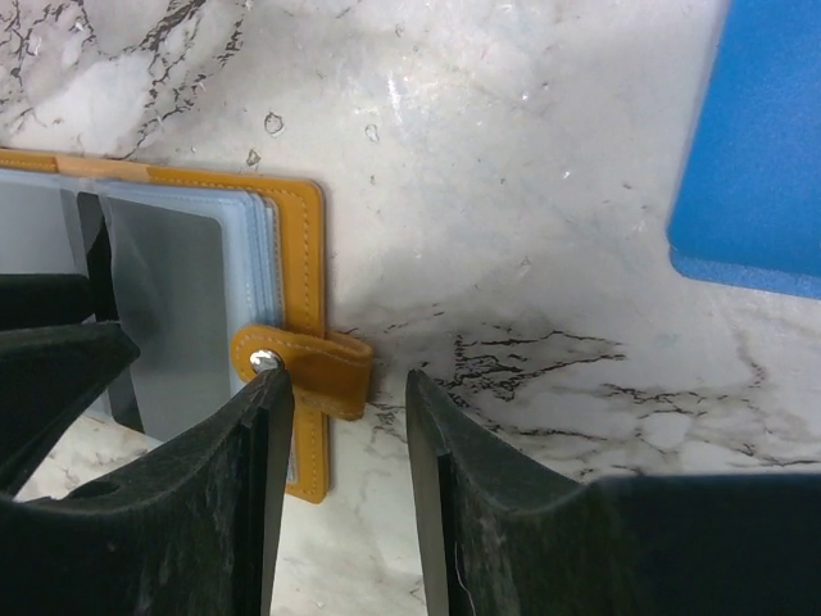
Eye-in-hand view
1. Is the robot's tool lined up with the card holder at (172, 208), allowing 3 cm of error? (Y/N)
N.
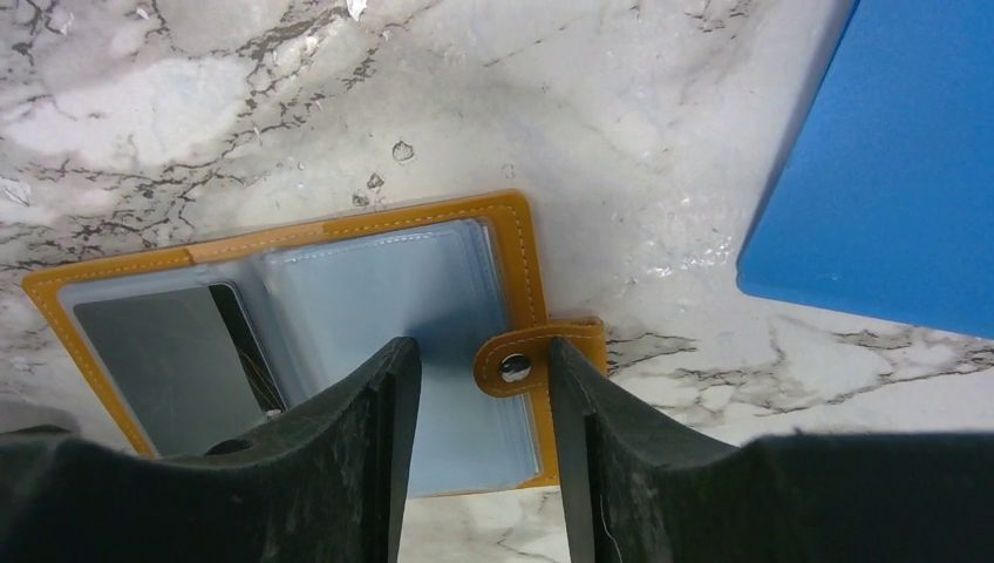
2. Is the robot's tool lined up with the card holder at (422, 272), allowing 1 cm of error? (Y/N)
N.
